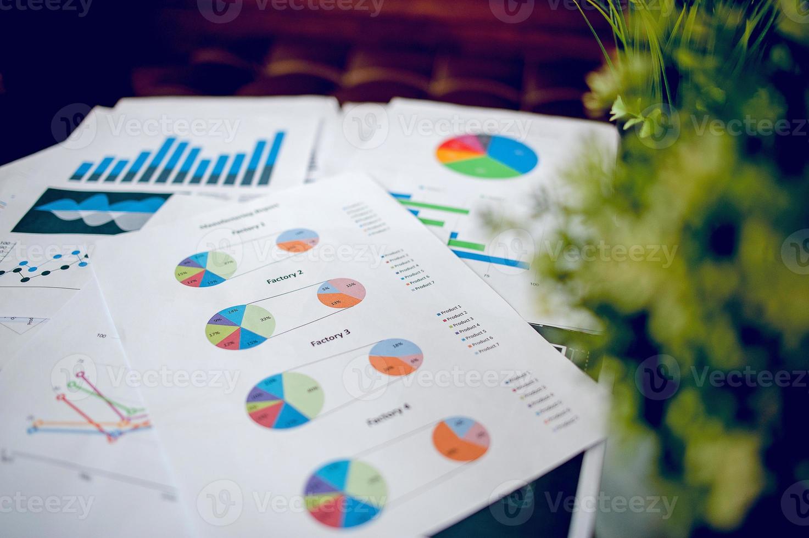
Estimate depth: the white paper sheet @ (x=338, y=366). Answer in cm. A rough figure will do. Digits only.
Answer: 47
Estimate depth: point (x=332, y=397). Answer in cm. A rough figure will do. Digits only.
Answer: 45
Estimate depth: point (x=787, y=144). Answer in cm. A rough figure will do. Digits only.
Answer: 36
